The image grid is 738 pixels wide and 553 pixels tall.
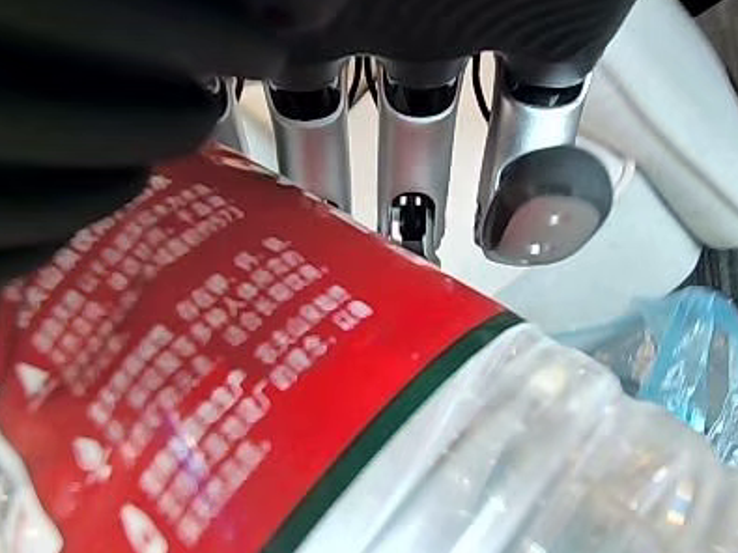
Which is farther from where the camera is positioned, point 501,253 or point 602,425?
point 501,253

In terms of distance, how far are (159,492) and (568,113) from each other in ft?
0.307

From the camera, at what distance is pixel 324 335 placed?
70mm

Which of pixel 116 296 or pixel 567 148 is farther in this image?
pixel 567 148

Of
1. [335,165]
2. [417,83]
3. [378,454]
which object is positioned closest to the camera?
[378,454]

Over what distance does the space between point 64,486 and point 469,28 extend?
0.074 meters

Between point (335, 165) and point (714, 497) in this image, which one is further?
point (335, 165)

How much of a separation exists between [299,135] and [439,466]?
8.1cm

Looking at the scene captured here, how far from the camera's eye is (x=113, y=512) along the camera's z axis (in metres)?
0.066

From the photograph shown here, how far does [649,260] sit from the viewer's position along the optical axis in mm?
489

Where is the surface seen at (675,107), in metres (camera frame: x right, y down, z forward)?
(0.229, -0.126, 0.412)

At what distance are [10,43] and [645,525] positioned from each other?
0.080m

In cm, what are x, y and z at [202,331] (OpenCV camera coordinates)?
(-2.1, 0.7, 7.2)

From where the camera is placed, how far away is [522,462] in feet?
0.217

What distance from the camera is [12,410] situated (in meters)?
0.074

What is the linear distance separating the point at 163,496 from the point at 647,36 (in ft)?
1.599

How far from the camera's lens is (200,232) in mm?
80

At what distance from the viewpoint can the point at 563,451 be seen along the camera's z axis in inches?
2.67

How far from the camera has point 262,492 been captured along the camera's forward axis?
0.207ft

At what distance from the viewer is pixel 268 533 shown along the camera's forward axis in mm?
61

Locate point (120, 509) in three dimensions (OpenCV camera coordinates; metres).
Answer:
(-0.028, 0.026, 0.066)

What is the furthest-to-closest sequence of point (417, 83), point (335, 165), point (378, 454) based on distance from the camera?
point (335, 165)
point (417, 83)
point (378, 454)
